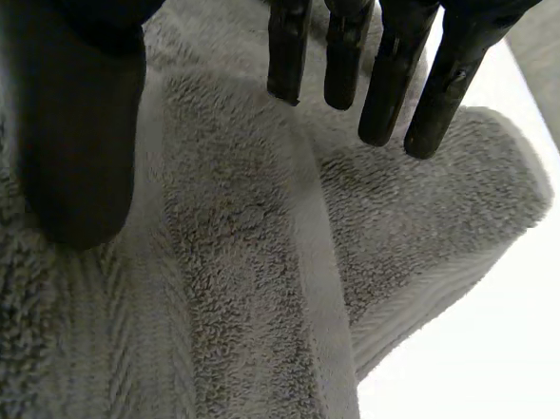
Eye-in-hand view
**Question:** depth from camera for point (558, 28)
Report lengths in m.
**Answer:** ~0.53 meters

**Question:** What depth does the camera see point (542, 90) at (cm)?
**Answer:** ~55 centimeters

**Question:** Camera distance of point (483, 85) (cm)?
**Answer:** ~46 centimeters

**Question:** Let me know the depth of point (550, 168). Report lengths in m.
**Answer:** ~0.50 meters

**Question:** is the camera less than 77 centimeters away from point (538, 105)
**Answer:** yes

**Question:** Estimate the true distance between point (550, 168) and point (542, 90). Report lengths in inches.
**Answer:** ~5 inches

